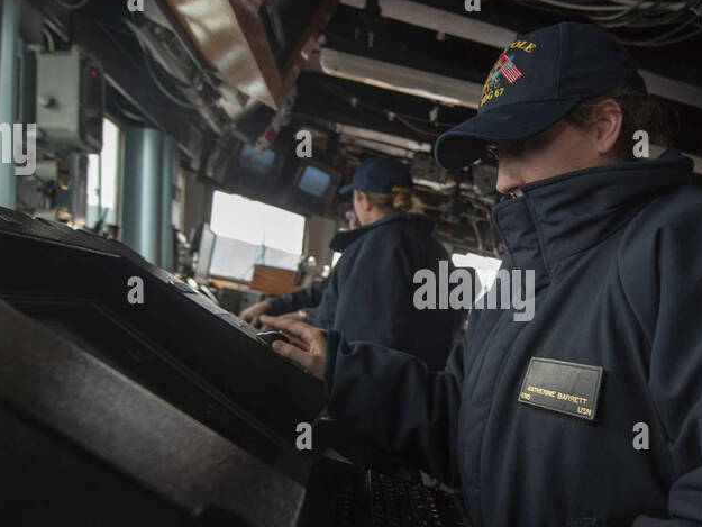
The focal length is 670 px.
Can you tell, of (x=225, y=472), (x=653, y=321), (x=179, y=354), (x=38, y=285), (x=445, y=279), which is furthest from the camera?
(x=445, y=279)

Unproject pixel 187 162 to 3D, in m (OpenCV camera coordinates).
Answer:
(-1.26, -0.78, 5.85)

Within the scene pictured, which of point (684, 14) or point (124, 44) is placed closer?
point (684, 14)

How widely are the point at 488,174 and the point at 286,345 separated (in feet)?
11.9

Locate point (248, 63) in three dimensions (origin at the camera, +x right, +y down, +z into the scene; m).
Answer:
(-0.33, -0.69, 2.57)

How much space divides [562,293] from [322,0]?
2.16 meters

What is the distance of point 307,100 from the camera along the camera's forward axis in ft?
17.6

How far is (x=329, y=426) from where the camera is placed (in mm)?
1511

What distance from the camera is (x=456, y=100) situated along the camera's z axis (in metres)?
3.59

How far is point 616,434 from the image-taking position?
830 mm

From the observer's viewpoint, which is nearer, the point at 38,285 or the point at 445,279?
the point at 38,285

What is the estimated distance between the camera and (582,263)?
990mm

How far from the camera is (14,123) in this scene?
2599 mm

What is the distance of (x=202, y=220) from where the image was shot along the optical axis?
6304 millimetres

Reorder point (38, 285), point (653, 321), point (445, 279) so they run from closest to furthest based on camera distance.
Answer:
point (653, 321) → point (38, 285) → point (445, 279)

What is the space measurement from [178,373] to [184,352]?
0.06 m

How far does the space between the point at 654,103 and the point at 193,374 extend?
3.10 feet

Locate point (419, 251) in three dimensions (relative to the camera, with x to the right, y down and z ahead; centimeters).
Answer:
(28, -4, 262)

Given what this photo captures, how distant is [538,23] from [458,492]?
8.09 feet

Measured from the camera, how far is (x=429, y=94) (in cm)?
354

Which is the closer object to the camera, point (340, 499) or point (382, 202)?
point (340, 499)

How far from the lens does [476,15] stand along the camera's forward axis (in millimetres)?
3054

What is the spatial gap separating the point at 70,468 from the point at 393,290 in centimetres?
207
